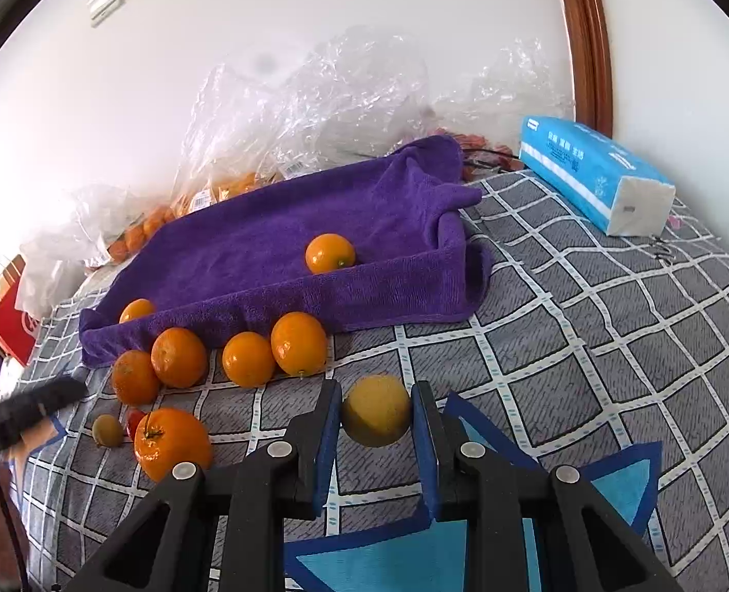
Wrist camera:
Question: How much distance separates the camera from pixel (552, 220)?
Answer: 210 mm

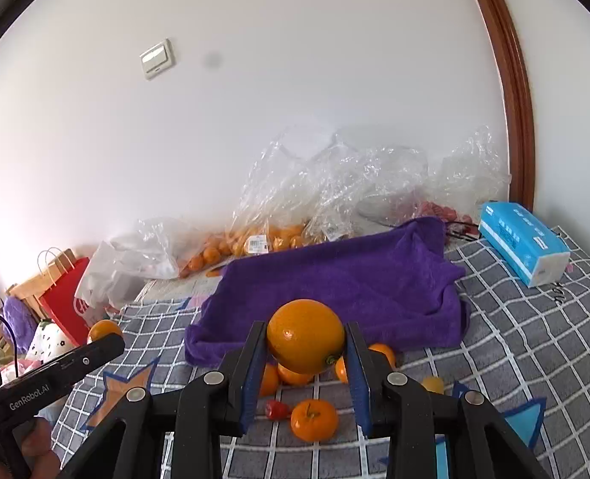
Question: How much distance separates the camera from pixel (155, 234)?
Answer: 443 mm

